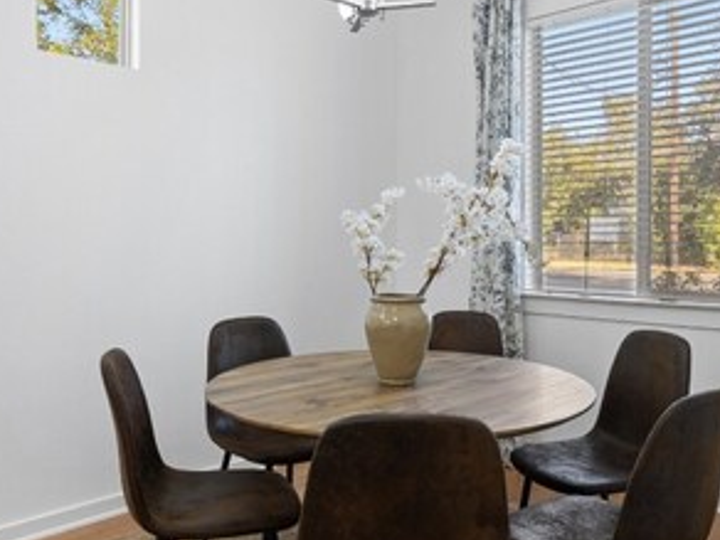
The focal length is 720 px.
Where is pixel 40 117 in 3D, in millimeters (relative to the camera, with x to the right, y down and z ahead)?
(-1316, -635, 2994)

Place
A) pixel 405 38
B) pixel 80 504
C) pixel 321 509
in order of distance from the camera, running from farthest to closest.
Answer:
pixel 405 38
pixel 80 504
pixel 321 509

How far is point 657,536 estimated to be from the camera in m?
1.55

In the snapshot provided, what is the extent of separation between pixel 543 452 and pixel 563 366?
141cm

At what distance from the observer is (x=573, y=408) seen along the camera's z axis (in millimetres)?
1934

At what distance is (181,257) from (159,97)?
0.76 meters

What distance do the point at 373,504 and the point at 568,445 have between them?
1362mm

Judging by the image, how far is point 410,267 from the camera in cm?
449

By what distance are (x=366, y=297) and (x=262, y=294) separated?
0.74 meters

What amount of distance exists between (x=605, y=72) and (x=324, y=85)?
1.53 metres

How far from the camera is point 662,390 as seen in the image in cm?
235

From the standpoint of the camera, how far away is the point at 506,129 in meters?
3.84

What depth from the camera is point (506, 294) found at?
387 cm

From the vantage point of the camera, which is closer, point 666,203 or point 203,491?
point 203,491

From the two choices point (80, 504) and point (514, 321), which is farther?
point (514, 321)

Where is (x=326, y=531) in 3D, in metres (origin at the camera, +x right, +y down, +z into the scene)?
(-0.06, 0.50, 1.40)

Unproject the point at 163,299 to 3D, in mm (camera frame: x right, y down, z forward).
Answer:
(-919, 135, 3424)

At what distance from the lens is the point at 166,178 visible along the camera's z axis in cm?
342

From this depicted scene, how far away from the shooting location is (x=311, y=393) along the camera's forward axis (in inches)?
82.5

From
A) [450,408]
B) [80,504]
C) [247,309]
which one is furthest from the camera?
[247,309]

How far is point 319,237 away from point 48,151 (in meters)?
1.54

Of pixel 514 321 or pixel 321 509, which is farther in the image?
pixel 514 321

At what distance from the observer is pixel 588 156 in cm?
371
